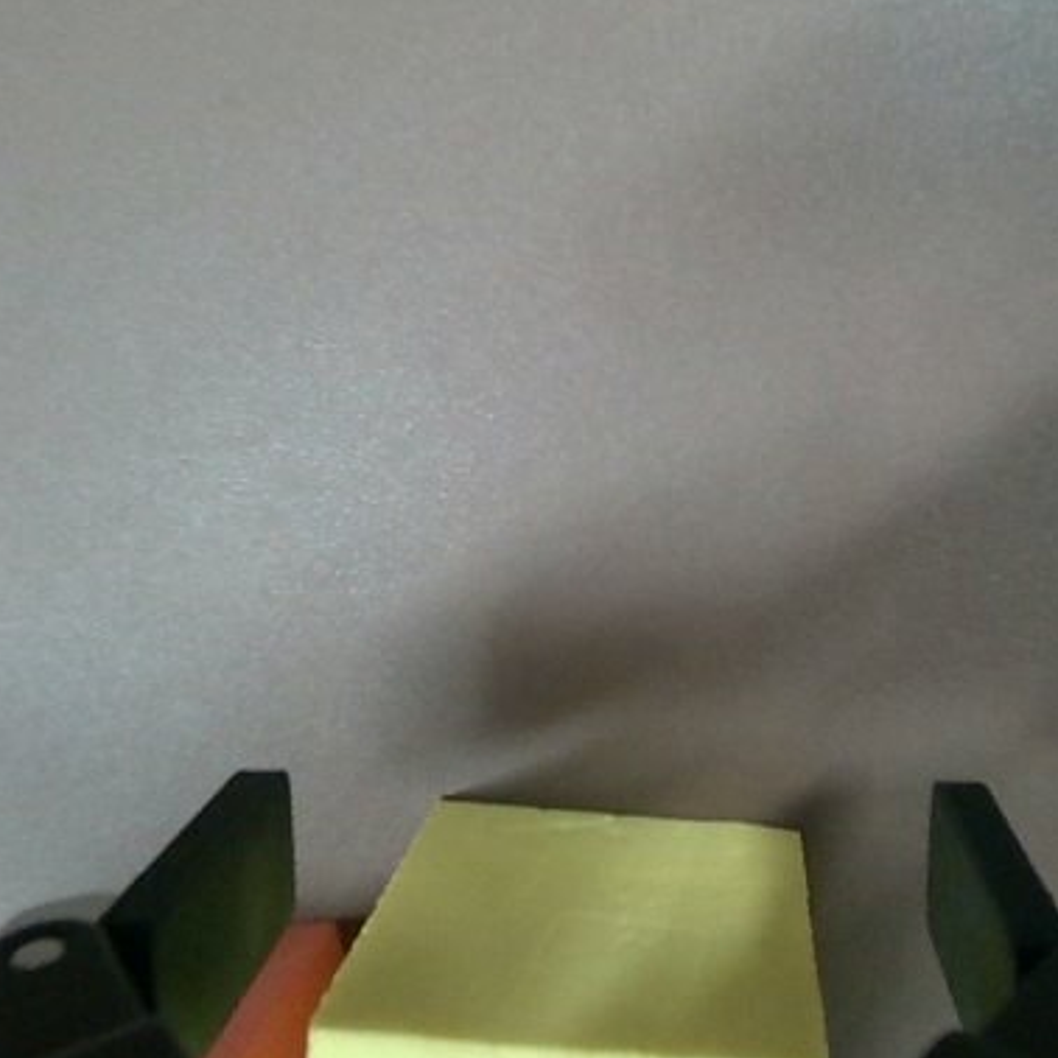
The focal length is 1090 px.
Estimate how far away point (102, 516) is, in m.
0.187
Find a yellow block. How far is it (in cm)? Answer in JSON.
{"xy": [544, 947], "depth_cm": 14.8}
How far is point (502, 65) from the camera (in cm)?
17.3
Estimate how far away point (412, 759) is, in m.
0.189
